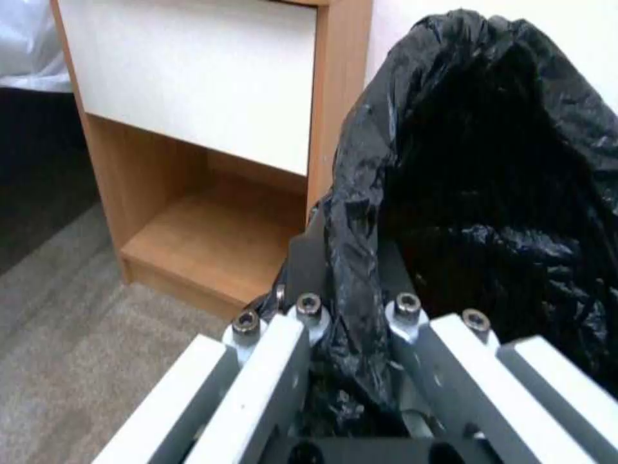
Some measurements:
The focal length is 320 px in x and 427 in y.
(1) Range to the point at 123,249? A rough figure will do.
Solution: The point at 123,249 sits about 0.60 meters away.
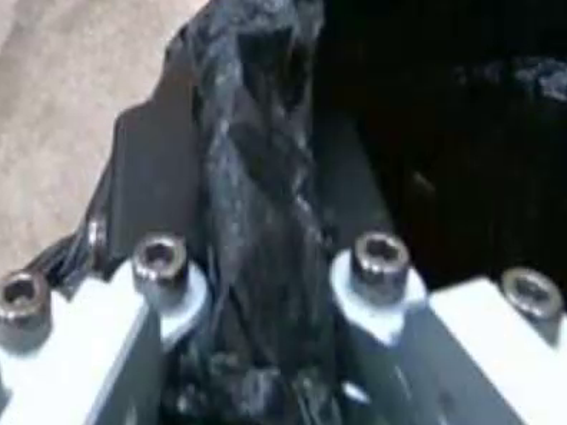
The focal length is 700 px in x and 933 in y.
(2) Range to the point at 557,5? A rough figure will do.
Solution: The point at 557,5 sits about 0.20 meters away.
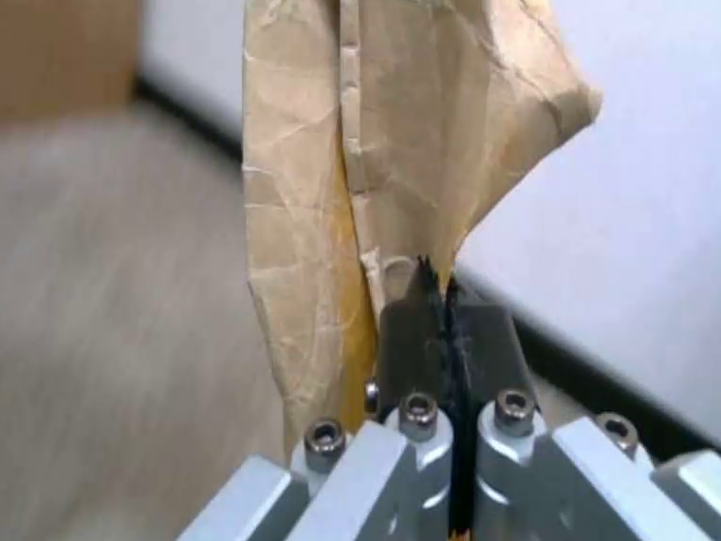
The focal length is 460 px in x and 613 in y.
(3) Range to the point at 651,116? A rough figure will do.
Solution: The point at 651,116 sits about 0.42 meters away.
